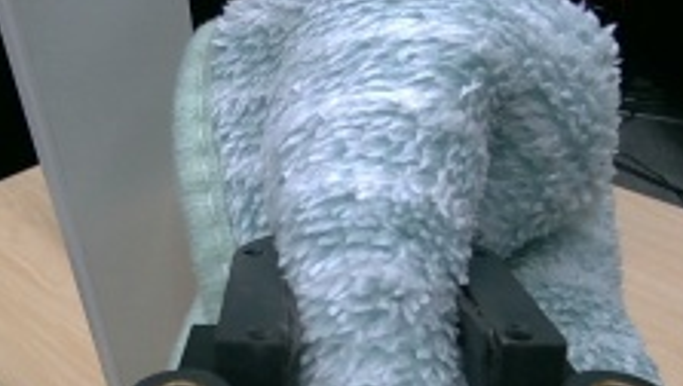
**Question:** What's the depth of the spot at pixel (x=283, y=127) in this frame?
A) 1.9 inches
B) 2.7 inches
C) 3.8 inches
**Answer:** C

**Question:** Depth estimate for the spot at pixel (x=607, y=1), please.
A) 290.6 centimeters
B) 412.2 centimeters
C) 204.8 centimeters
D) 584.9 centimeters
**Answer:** C

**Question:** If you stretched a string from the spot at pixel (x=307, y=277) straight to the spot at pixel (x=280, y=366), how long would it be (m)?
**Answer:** 0.015 meters

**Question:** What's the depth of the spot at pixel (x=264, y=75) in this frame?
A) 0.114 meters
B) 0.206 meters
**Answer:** A

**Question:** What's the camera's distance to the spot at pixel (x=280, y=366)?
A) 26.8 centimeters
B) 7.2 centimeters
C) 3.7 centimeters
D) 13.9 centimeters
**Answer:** B

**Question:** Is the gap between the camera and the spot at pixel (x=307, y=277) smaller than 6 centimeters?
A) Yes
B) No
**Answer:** B

